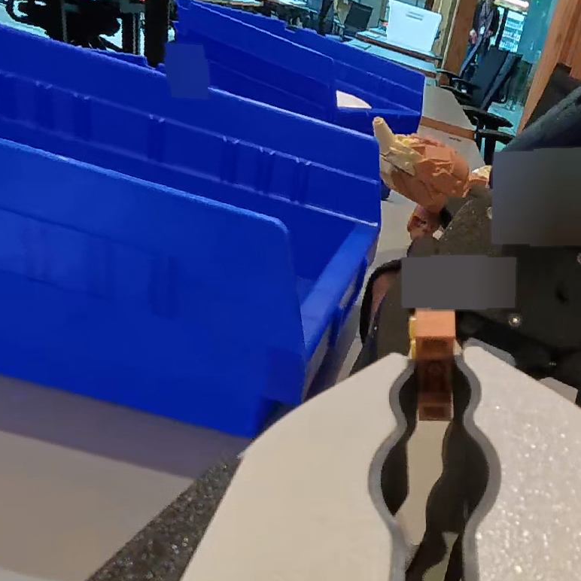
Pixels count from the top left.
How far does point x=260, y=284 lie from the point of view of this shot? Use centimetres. 23.1 centimetres
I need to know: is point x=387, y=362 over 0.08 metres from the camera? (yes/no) yes
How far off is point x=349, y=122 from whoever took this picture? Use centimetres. 82.9 centimetres
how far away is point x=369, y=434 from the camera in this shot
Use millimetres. 98 millimetres
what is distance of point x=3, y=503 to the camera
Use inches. 8.9 inches
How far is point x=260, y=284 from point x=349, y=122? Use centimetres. 63.9 centimetres
